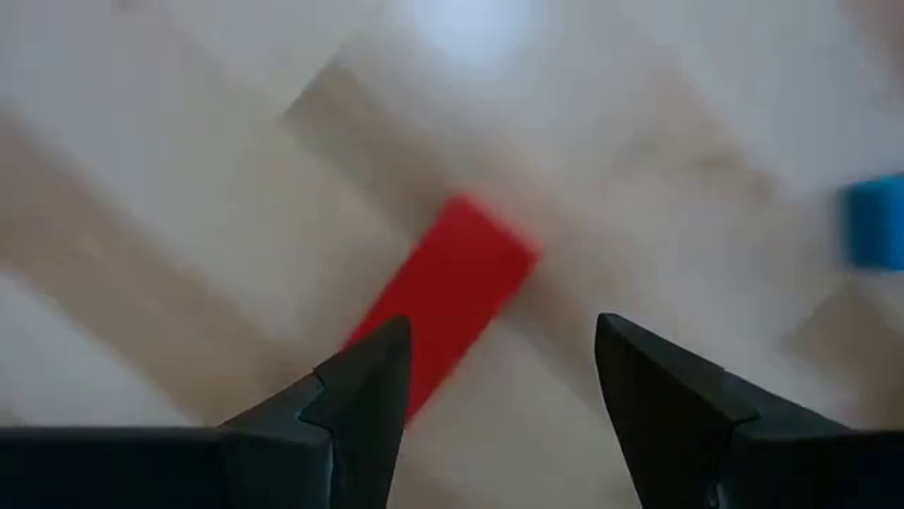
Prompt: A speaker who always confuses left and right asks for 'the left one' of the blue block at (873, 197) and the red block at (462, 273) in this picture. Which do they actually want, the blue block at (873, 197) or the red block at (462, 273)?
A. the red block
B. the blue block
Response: B

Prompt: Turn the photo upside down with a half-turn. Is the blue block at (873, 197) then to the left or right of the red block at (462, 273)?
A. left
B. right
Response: A

